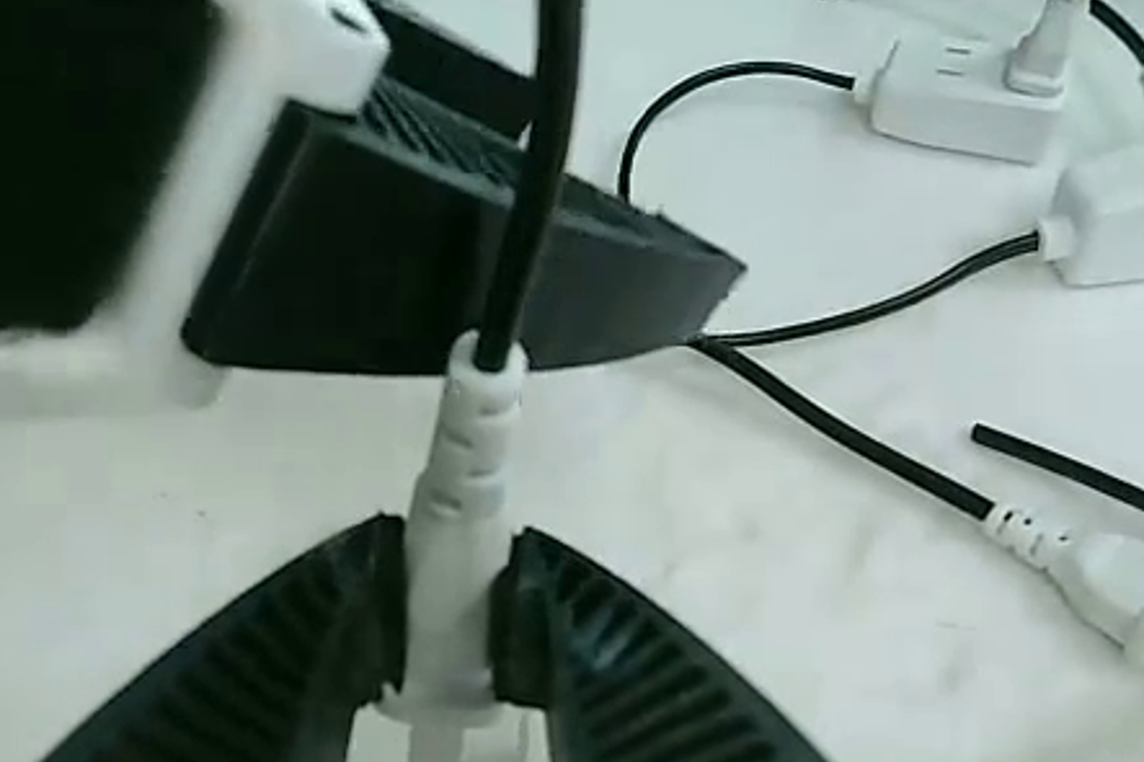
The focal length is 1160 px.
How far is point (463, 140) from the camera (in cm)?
11.4
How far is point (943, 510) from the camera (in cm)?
24.7
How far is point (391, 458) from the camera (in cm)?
27.3
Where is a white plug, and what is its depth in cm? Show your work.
Position in the image: (466, 419)
Edge pixels: (403, 547), (508, 560)
Apparent span = √((508 − 403)² + (560 − 547)²) = 106 px
Actual span ≈ 1.1 cm
Depth = focal length × actual span / apparent span = 1160 × 1.1 / 106 = 12.0 cm
